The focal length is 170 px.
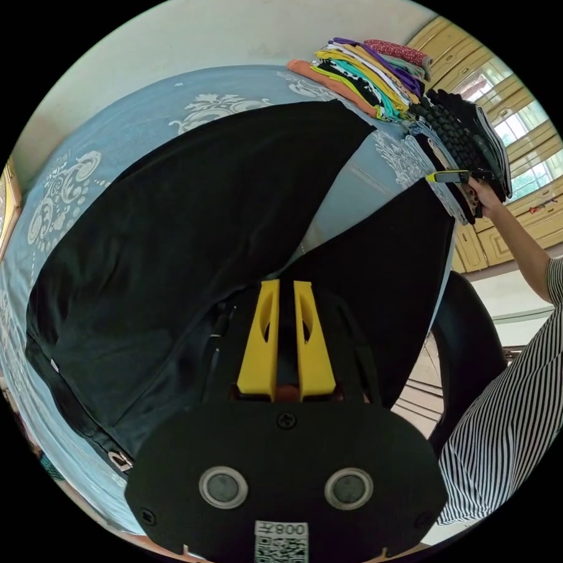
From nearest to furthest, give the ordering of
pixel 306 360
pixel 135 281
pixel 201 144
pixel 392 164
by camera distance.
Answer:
pixel 306 360, pixel 135 281, pixel 201 144, pixel 392 164

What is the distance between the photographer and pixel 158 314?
0.146m

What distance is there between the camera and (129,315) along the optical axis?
136 millimetres

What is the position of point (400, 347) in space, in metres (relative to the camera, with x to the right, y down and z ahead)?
(0.167, 0.092, 0.202)

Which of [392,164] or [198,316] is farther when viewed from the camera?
[392,164]

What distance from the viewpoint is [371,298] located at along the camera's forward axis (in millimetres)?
208

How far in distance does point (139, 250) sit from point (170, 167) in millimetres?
124

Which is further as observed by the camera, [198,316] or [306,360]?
[198,316]

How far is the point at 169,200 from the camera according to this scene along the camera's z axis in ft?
0.567

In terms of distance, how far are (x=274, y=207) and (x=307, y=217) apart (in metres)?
0.045

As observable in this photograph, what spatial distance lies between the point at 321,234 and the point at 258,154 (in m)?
0.153

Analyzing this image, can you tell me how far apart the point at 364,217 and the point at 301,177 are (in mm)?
113

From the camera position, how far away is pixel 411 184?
0.327m

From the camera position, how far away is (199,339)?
0.143 m

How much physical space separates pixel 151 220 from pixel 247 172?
13.5cm

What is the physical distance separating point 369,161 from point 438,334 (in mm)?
446

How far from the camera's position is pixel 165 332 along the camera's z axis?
0.471 feet

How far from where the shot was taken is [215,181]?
0.632 ft

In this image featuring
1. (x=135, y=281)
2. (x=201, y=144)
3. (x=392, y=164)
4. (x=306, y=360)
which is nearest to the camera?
(x=306, y=360)

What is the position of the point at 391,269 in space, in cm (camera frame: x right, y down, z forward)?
(16.4, -1.9, 22.9)

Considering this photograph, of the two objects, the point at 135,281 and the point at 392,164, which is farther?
the point at 392,164

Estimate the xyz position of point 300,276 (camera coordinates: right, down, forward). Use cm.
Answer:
(2.0, -0.6, 19.0)

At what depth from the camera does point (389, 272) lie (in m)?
0.226
